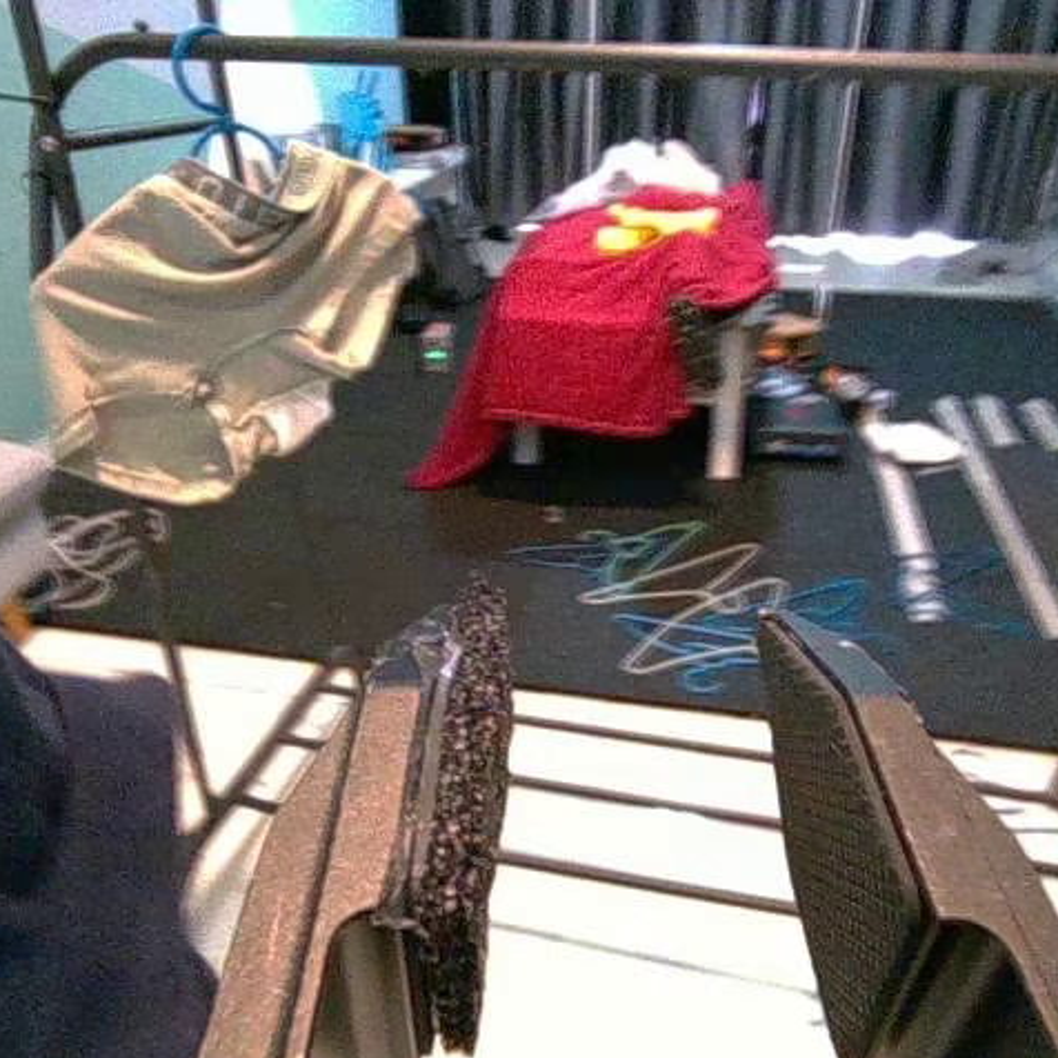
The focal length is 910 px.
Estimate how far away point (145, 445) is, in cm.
67.0
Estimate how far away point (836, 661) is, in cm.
9.5
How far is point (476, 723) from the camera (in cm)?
8.5
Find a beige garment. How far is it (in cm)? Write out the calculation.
Position in the image: (218, 310)
Endpoints: (61, 470), (366, 165)
Span in pixels = √((366 - 61)² + (470 - 165)²) = 431 px
True span ≈ 31.9 cm
Distance from the camera = focal length · true span / span in pixels = 910 · 31.9 / 431 = 67.4 cm
